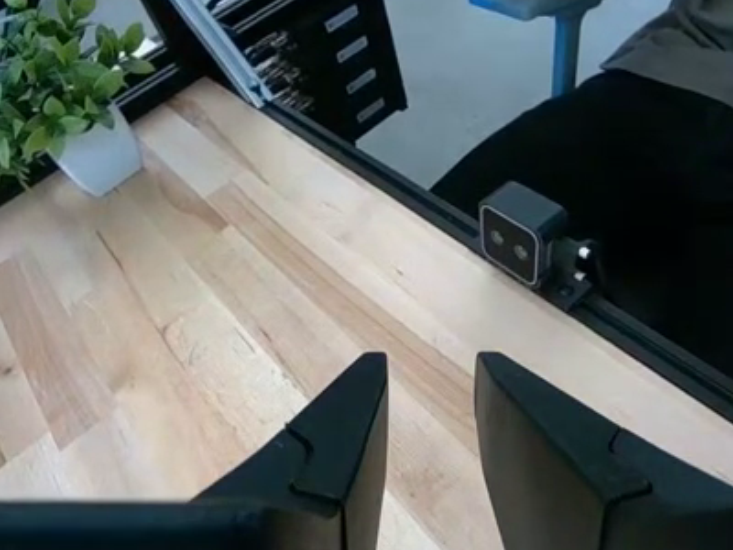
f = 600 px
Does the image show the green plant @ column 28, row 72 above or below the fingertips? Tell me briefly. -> The green plant @ column 28, row 72 appears above the fingertips in the image.
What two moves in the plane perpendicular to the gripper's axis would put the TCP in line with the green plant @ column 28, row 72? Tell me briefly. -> It's 0.266m to the left and 0.046m up.
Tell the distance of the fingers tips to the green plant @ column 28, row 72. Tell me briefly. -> I'd put it at 0.445m.
